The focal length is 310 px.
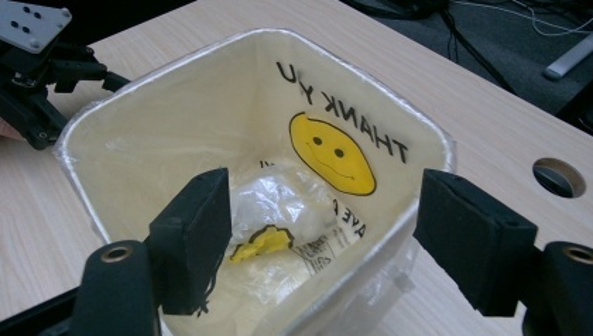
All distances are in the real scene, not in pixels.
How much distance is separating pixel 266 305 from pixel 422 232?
6.95 inches

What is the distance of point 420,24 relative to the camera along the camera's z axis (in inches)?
60.70

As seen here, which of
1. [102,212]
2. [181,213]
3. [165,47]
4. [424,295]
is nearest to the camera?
[181,213]

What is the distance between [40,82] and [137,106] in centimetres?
17.9

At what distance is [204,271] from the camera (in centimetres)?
7.5

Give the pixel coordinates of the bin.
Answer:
[174, 119]

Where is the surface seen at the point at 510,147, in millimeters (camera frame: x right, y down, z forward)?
(236, -23, 335)

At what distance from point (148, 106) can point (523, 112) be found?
40.6 cm

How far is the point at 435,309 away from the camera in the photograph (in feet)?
0.80

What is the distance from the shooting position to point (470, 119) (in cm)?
35.8

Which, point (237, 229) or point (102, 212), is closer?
point (102, 212)

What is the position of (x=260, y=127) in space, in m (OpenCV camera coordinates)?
(-0.032, -0.036, 0.274)

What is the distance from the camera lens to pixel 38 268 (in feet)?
0.86

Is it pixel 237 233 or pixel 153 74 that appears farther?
pixel 237 233

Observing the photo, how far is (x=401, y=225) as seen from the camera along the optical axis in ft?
0.43

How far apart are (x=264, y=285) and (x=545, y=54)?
178.1cm

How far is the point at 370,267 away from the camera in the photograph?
127 millimetres

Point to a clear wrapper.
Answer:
(281,211)

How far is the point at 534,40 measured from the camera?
147.3 cm
